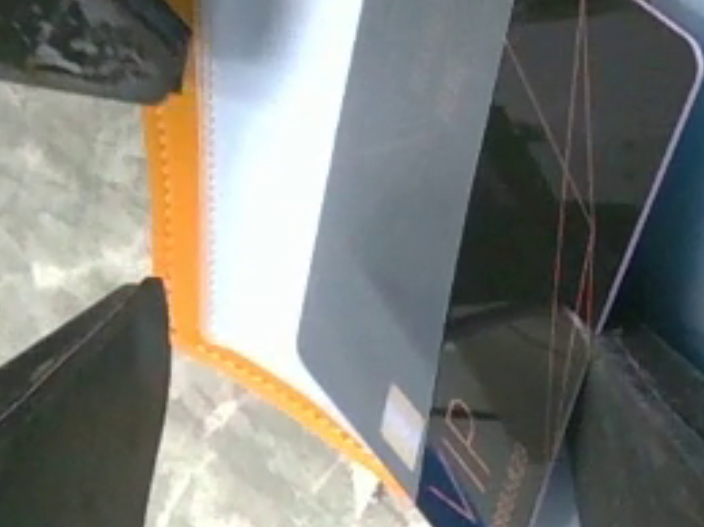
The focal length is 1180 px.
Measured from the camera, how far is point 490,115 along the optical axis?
132 mm

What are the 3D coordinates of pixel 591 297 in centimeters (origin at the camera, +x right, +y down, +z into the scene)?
(2.6, 0.4, 12.9)

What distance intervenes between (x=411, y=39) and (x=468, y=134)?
1.3 cm

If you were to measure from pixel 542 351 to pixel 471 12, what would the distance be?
0.040 m

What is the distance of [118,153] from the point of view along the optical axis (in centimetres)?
21.4

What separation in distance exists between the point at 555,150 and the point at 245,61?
53 mm

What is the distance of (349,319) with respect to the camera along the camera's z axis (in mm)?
166

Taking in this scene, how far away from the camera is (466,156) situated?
0.137m

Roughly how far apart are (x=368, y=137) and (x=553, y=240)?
3.1 centimetres

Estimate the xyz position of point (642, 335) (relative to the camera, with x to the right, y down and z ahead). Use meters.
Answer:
(0.030, 0.007, 0.122)

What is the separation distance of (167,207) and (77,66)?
0.040 meters

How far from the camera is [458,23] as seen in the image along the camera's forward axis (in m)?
0.132

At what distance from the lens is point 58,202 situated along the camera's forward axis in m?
0.231

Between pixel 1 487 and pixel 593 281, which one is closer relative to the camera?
pixel 1 487

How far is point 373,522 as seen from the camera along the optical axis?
0.196 meters

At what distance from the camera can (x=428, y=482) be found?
0.532ft

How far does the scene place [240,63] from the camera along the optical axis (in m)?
0.162

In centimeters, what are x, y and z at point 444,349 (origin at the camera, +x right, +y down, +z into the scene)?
(1.2, 1.1, 15.1)

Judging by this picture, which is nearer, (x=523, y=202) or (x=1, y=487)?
(x=1, y=487)
